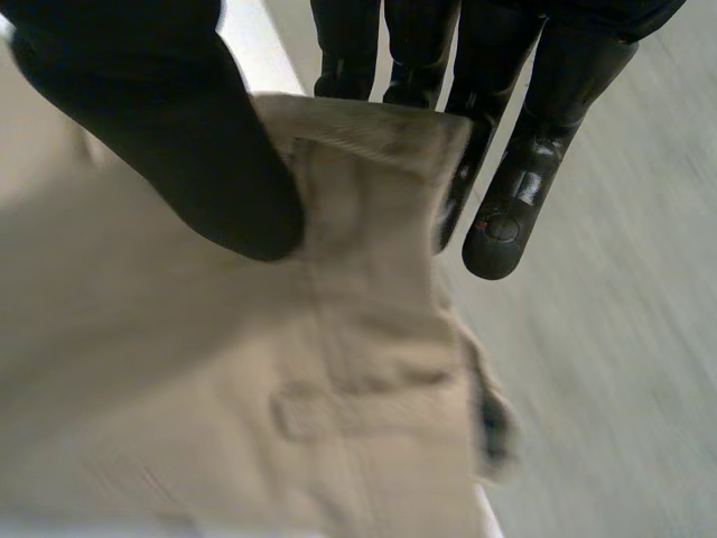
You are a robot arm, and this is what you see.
Looking through the camera, the spot at pixel 641,495 is about 52.1 centimetres away.
Looking through the camera, the spot at pixel 690,271 is about 49.2 centimetres away.
The camera's distance to the spot at pixel 552,258 comes out to 55.7 centimetres.
